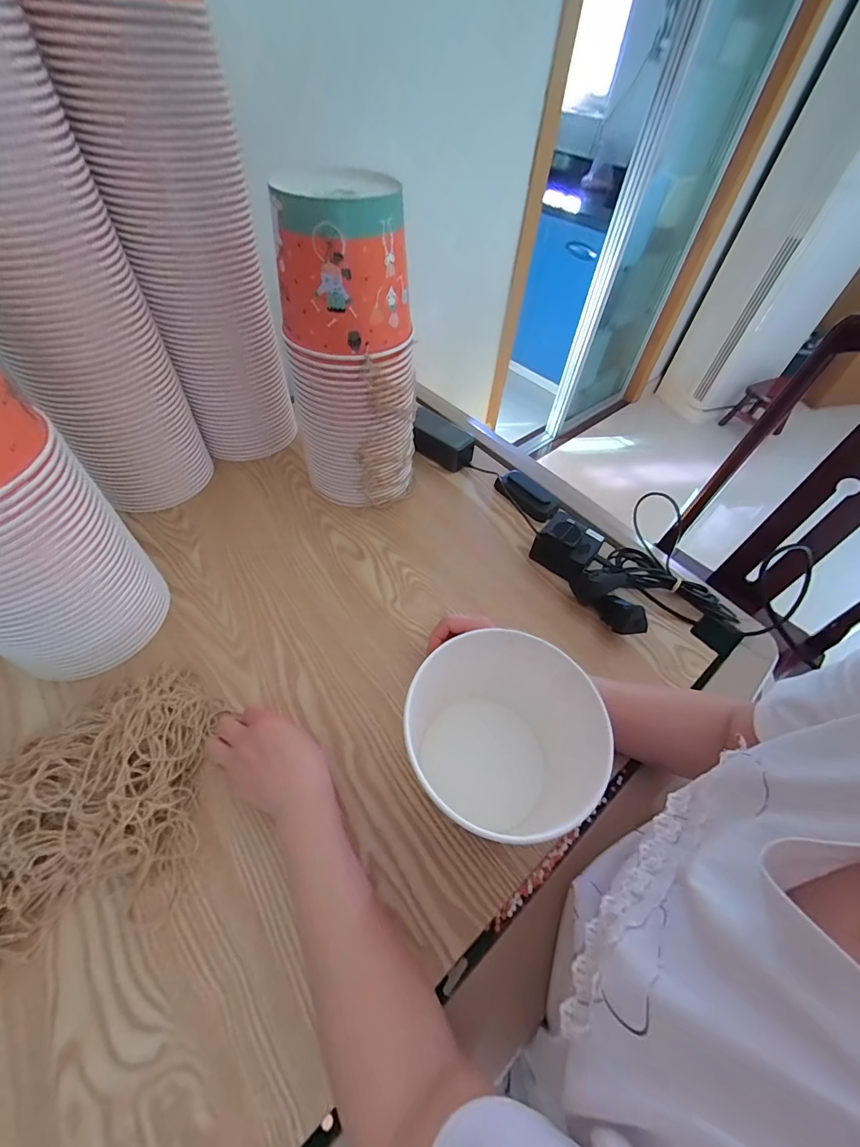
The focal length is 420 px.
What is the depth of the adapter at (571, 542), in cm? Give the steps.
Edge pixels: (539, 530), (591, 563)
Physical size: about 8.7 cm
Size in the image = sqrt((591 - 539)^2 + (563 - 530)^2) = 62 px
Distance = focal length * physical size / size in the image = 420 * 8.7 / 62 = 58.9 cm
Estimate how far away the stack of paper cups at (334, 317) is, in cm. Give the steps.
Edge pixels: (334, 170), (361, 505)
Physical size: about 43.1 cm
Size in the image = sqrt((361 - 334)^2 + (505 - 170)^2) = 336 px
Distance = focal length * physical size / size in the image = 420 * 43.1 / 336 = 53.9 cm
